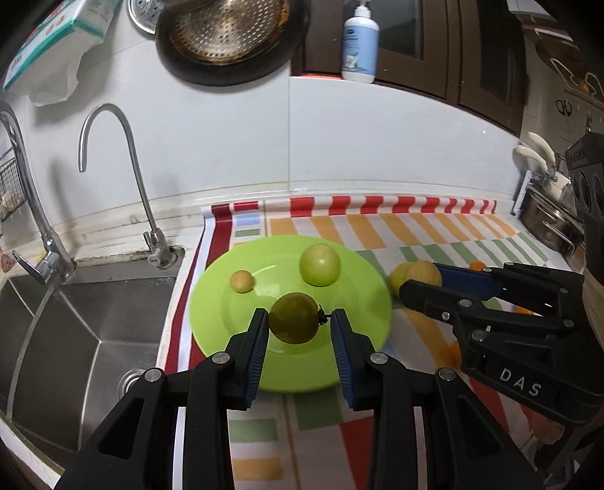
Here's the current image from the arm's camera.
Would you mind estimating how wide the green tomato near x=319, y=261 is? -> 4.8 cm
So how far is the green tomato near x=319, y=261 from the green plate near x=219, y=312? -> 12.4 cm
